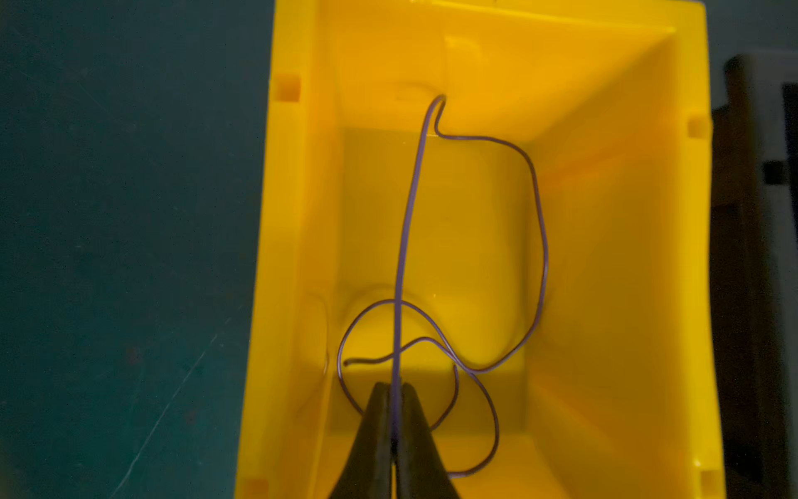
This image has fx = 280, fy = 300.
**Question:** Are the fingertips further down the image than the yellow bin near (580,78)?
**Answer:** yes

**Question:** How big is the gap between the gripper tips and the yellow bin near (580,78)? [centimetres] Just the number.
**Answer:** 12.2

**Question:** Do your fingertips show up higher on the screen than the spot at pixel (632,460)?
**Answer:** yes

